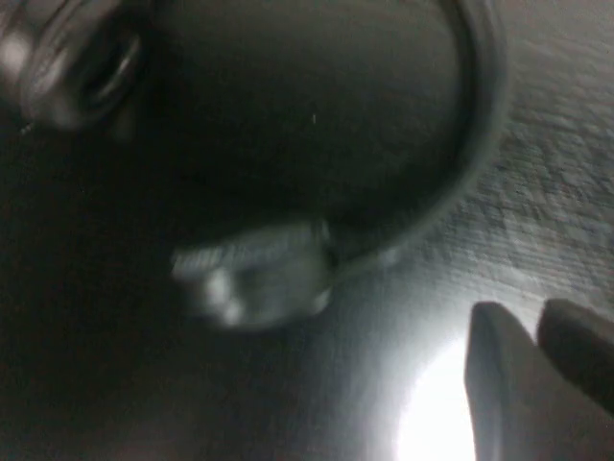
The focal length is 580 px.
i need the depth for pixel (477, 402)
About 11.1 cm
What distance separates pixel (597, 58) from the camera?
About 27.0 cm
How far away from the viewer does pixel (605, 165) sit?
About 26.8 cm
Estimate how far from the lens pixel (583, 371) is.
About 8.9 cm
